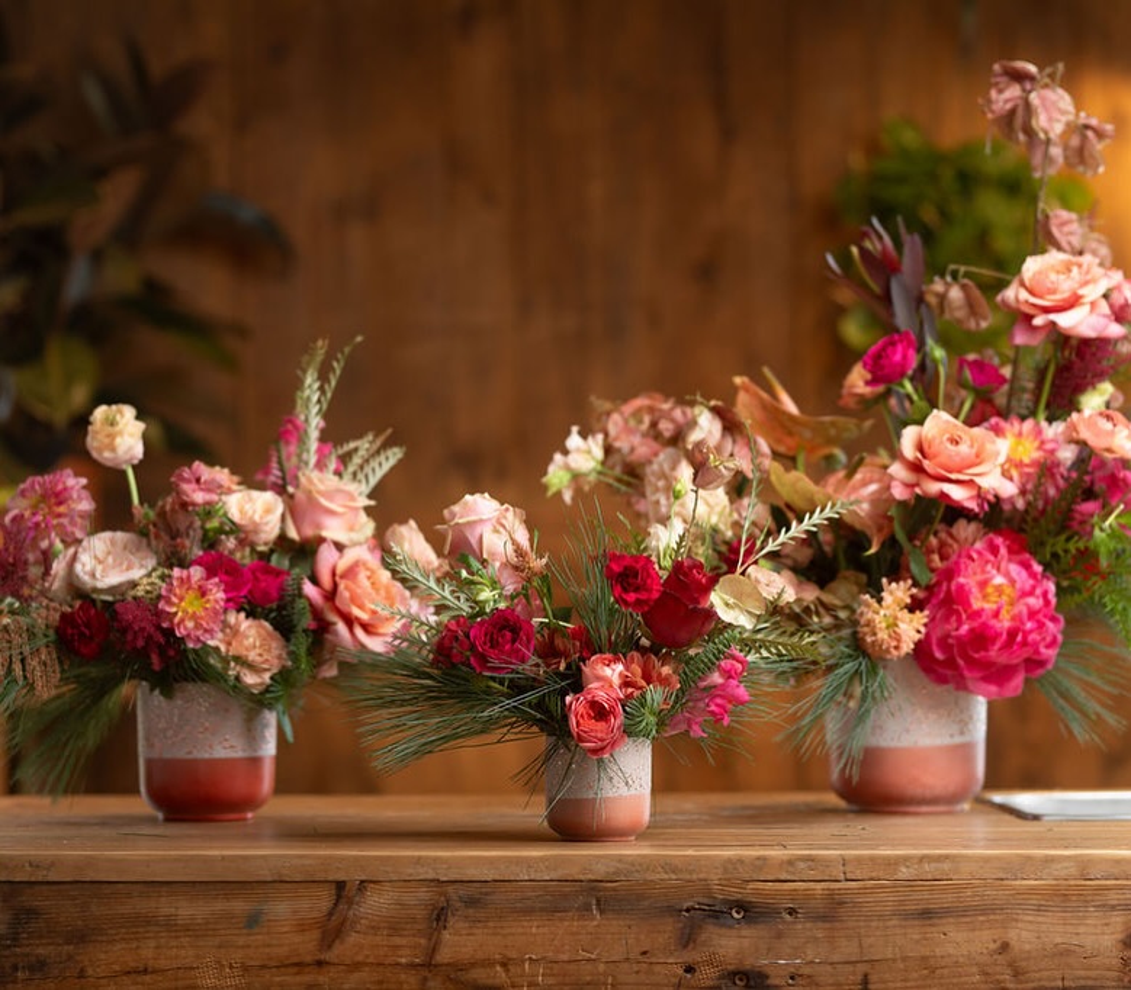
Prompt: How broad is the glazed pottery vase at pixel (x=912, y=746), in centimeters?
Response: 13.6 cm

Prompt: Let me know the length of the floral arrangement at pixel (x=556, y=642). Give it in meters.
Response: 0.367 m

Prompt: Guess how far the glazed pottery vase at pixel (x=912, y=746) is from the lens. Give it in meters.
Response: 2.185 m

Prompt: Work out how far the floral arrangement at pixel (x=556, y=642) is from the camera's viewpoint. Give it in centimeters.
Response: 196.2 cm

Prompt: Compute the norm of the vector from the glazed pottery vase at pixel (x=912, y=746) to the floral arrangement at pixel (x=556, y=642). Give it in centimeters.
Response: 40.1 cm

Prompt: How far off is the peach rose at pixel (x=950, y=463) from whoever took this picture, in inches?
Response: 82.8 in

